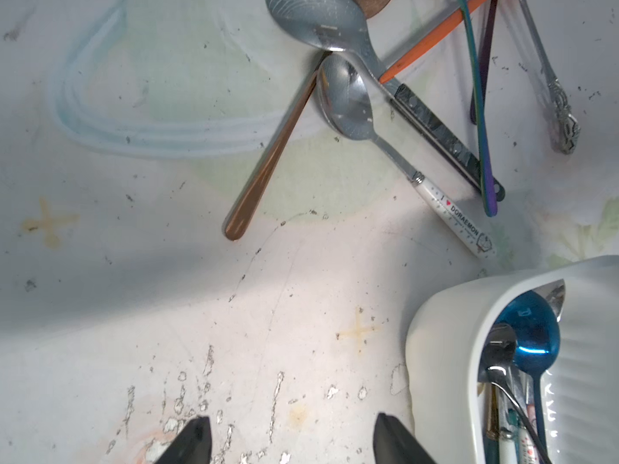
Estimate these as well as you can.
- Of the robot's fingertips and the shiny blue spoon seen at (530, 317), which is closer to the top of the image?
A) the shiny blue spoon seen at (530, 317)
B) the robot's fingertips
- A
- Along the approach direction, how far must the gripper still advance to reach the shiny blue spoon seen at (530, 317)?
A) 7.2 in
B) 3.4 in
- B
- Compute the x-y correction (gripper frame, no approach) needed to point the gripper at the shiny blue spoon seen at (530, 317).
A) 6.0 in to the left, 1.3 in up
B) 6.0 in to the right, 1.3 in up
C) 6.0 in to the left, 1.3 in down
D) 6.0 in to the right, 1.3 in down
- D
